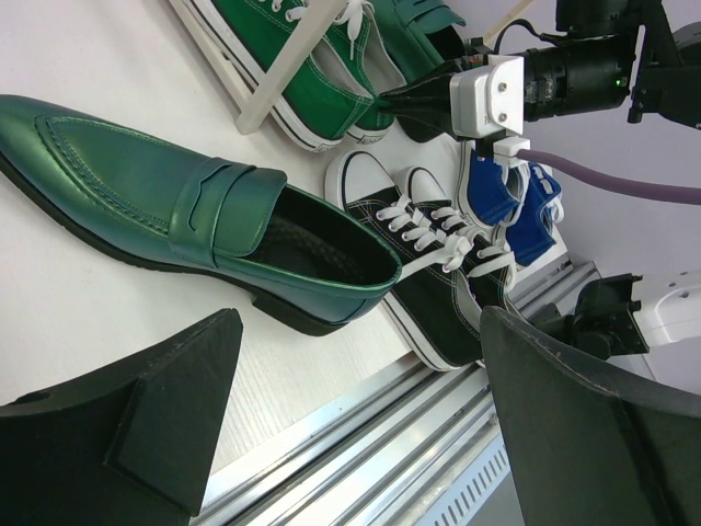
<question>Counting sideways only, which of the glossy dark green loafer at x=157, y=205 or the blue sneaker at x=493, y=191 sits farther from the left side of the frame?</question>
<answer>the blue sneaker</answer>
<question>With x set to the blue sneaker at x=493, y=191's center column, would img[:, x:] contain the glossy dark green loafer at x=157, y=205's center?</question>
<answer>no</answer>
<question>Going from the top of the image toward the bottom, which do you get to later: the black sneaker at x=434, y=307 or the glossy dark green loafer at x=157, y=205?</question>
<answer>the black sneaker</answer>
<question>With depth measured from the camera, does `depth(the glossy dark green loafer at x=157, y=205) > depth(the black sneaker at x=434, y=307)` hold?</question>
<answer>no</answer>
